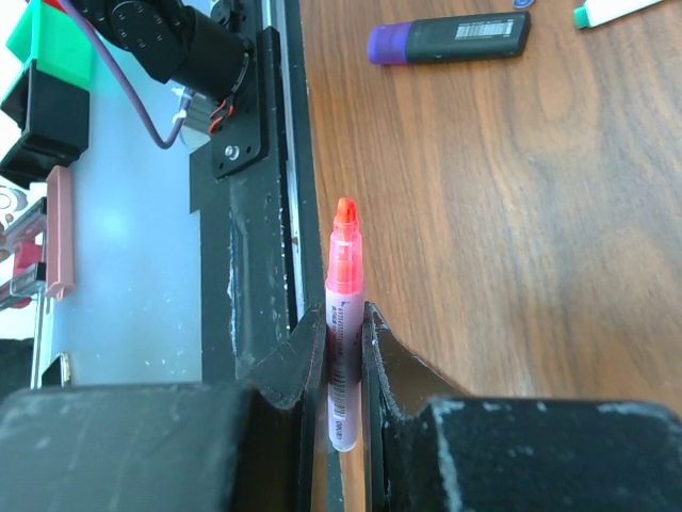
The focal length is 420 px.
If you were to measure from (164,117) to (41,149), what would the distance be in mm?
257

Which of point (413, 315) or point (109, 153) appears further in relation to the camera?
point (109, 153)

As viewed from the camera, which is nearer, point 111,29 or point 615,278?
point 615,278

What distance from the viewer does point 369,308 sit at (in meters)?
0.136

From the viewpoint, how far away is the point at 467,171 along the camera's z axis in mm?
248

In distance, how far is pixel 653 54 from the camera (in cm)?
19.6

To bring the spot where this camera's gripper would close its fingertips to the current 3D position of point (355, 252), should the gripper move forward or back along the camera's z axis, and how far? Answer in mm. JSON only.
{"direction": "back", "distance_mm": 45}

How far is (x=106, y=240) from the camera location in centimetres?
54.6

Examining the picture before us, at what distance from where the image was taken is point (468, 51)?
0.809 ft

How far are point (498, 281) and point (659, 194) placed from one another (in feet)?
0.271

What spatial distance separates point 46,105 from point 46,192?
164 mm

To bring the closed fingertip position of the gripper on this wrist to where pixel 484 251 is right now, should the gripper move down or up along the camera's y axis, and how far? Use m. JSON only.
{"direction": "up", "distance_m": 0.024}

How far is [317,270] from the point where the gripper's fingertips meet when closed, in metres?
0.168

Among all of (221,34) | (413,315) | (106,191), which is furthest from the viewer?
(106,191)

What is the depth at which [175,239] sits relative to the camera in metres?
0.436

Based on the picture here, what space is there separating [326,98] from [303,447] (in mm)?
308

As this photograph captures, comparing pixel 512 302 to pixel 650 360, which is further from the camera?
pixel 512 302

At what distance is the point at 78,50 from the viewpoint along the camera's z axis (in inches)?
25.50

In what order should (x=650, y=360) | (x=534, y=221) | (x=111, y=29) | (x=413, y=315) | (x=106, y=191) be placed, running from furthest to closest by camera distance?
(x=106, y=191)
(x=111, y=29)
(x=413, y=315)
(x=534, y=221)
(x=650, y=360)

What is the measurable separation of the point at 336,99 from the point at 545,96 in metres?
0.157

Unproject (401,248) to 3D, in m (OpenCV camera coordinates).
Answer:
(0.033, -0.009, 0.270)

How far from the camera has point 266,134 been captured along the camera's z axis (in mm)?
363

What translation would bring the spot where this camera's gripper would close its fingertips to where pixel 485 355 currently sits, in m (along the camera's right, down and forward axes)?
(0.075, 0.033, 0.078)

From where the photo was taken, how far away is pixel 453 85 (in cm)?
26.1

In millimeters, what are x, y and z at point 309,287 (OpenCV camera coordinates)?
(-30, 19, 318)

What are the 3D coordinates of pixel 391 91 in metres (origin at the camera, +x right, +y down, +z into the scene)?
(0.029, -0.119, 0.291)

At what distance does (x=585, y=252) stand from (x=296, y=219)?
21.0 centimetres
